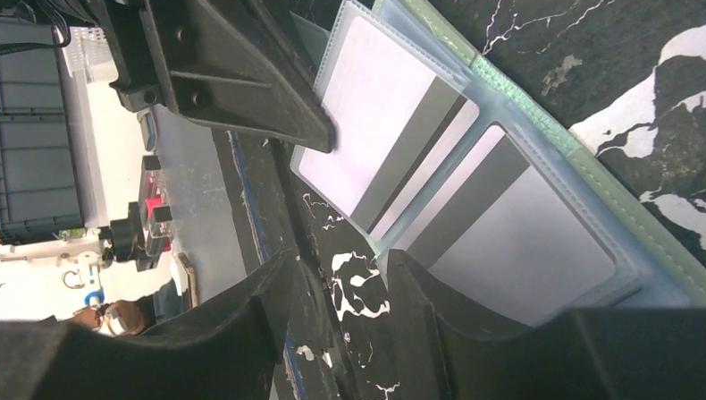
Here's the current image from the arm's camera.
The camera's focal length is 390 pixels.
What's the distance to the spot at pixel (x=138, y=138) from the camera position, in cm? 222 cm.
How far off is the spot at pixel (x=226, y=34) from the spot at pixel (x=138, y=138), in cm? 240 cm.
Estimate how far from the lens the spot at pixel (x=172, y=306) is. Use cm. 96 cm.
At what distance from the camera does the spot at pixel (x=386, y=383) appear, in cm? 21 cm.
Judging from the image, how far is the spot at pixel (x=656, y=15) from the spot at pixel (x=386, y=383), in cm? 19 cm.
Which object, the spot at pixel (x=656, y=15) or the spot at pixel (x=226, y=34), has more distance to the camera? The spot at pixel (x=226, y=34).
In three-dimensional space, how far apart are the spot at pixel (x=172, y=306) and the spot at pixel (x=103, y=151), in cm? 158 cm.
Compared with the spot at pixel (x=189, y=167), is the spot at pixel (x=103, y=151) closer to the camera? No.
